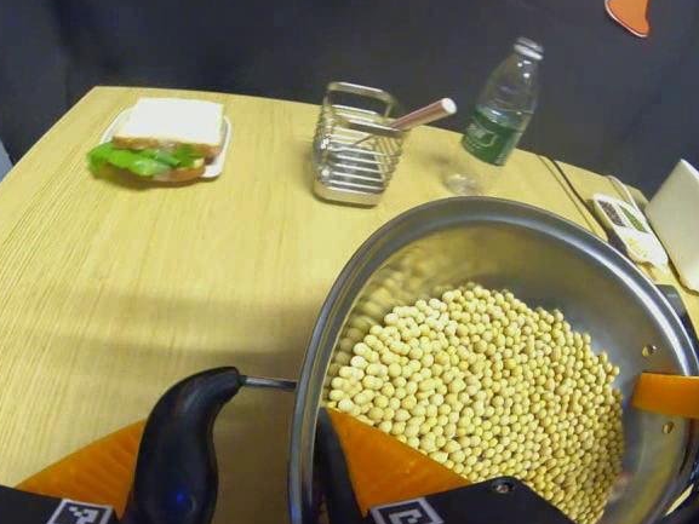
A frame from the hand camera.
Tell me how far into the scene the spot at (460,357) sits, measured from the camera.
Along the camera's viewing axis, the spot at (460,357) is 193 millimetres out.
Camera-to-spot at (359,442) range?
The depth of the spot at (359,442) is 110 millimetres.
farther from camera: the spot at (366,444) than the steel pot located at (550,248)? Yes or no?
No.
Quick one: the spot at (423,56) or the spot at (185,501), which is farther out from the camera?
Seen from the camera, of the spot at (185,501) and the spot at (423,56) the further one is the spot at (423,56).
